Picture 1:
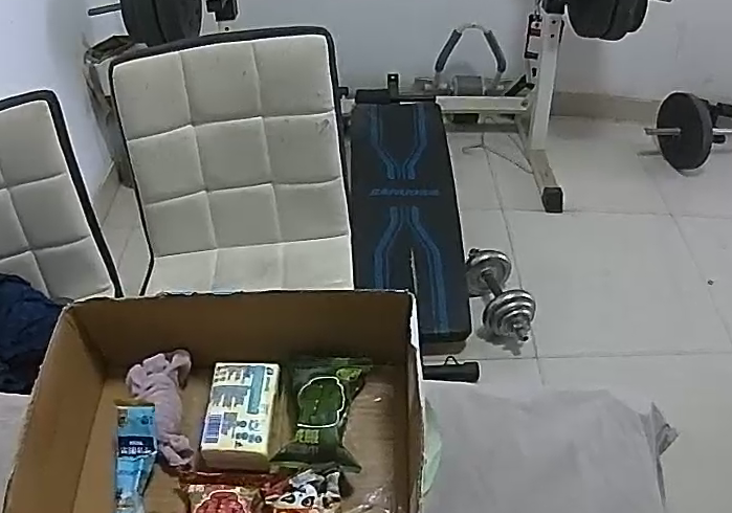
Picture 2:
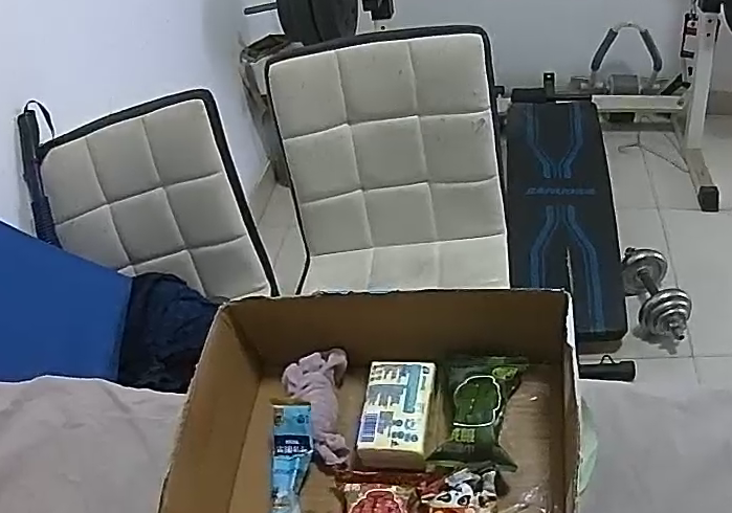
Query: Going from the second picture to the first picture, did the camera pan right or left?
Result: Right
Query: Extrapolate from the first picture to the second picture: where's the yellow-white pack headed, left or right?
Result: Right
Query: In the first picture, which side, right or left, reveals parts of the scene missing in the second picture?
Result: Right
